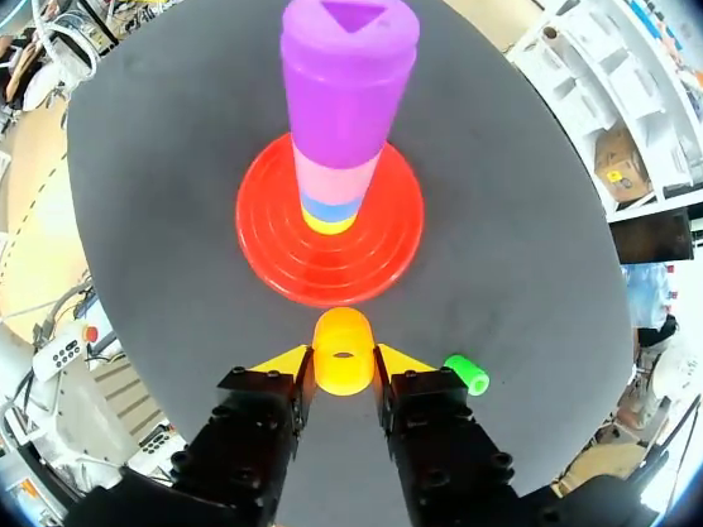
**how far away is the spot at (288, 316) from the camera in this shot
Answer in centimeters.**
~24 cm

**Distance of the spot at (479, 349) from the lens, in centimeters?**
~26 cm

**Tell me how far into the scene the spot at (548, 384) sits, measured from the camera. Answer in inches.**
~11 in

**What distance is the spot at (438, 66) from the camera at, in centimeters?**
~26 cm

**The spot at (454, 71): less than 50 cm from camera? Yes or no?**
Yes

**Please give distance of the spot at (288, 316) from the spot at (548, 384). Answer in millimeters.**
~352 mm

